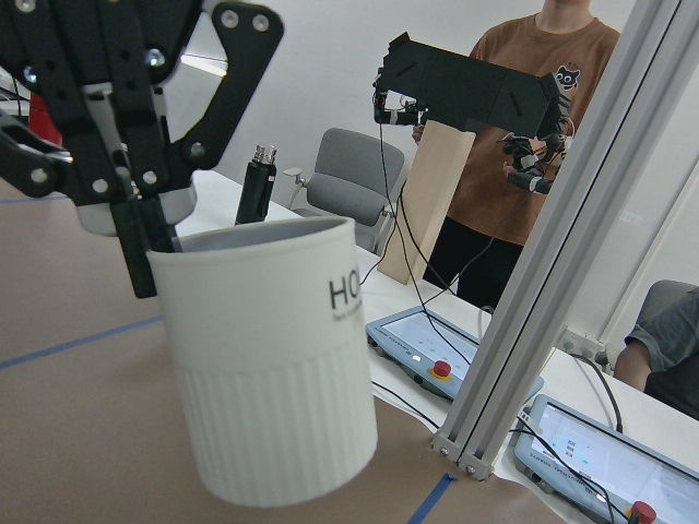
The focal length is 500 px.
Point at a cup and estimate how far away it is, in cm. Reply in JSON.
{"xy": [260, 299], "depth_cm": 18.0}
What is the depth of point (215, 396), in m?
0.191
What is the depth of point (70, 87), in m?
0.180
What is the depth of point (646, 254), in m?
2.120
